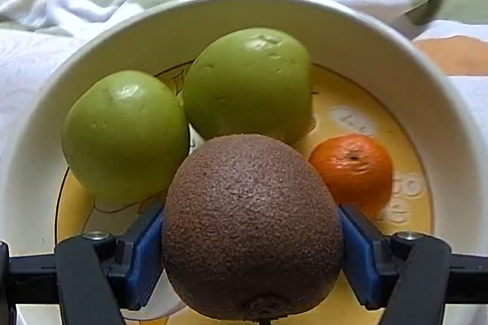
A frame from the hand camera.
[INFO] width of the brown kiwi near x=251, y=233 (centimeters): 4.2
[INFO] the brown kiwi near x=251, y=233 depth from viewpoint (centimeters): 10.5
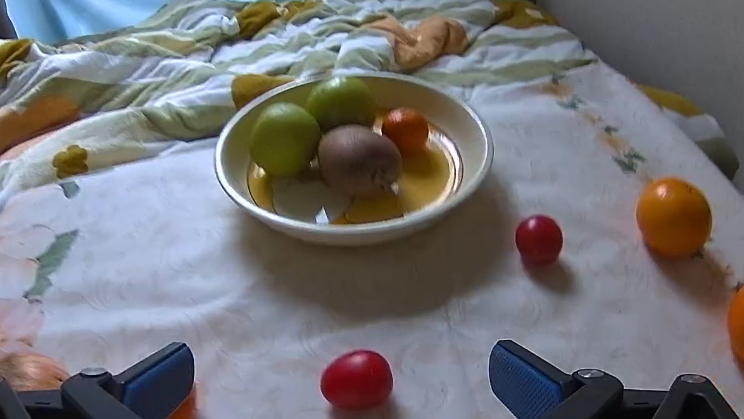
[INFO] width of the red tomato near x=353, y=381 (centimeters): 3.4
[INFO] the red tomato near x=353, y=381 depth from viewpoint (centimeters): 21.2
